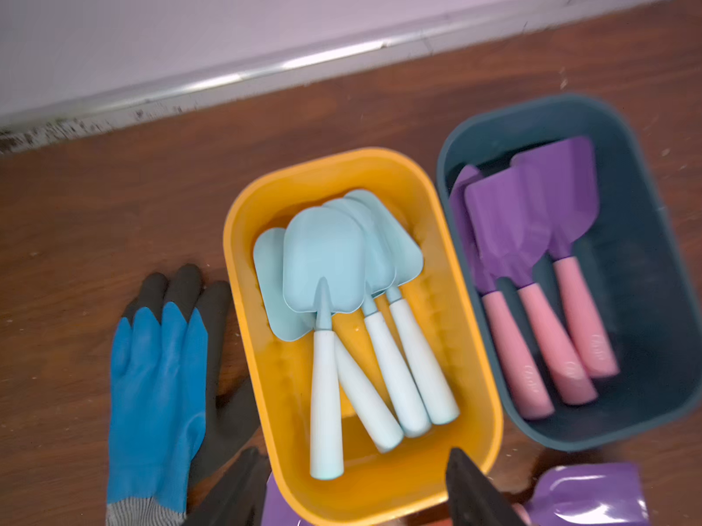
In camera coordinates, the yellow box seen at 236,273 has a depth of 21.9 centimetres.
Point 606,472 has a depth from the camera of 24.7 centimetres.
Along the camera's viewing axis, the dark blue box seen at 658,319 is 24.8 centimetres out.
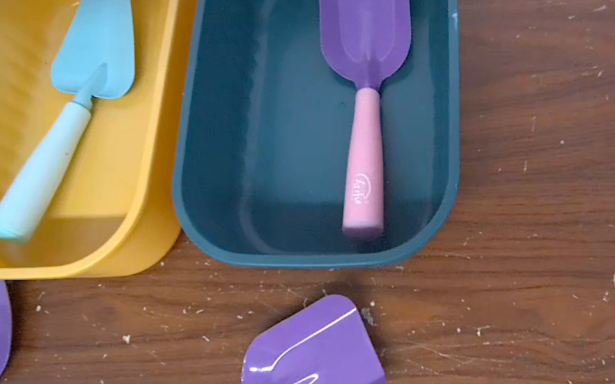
In camera coordinates, point 565,224 has a depth of 29.1 centimetres.
Point 240,149 has a depth from the camera of 35.7 centimetres.
Along the camera's viewing axis, the purple shovel seen at 366,24 is 35.1 centimetres out.
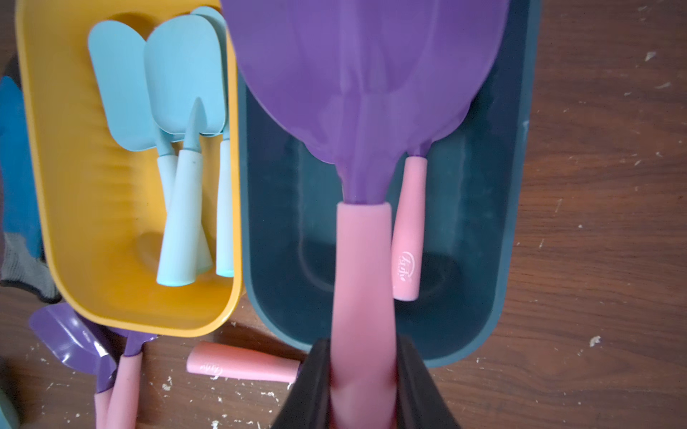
In camera coordinates, point 93,329 has a depth of 25.5 centimetres.
Point 579,112 has a depth from the camera of 18.1 centimetres.
Along the camera's viewing axis, point 226,336 is 24.3 centimetres out.
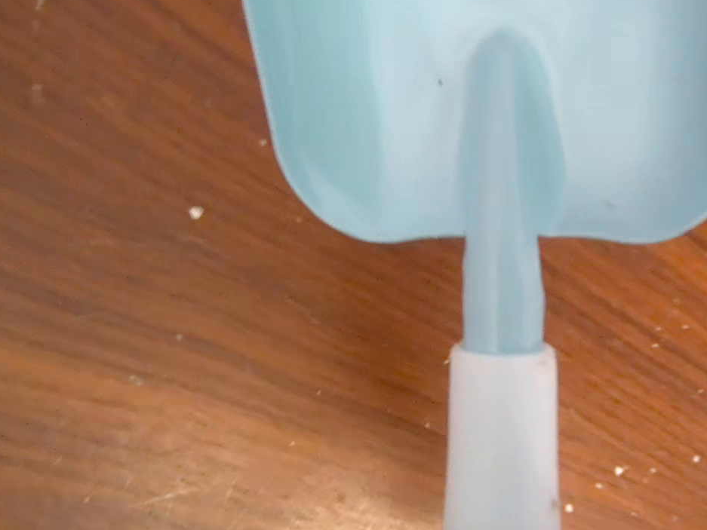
In camera coordinates, point 158,218 has a depth of 15.5 centimetres.
Point 419,409 has a depth from the camera of 15.6 centimetres.
Along the camera's viewing axis, point 107,68 is 15.4 centimetres out.
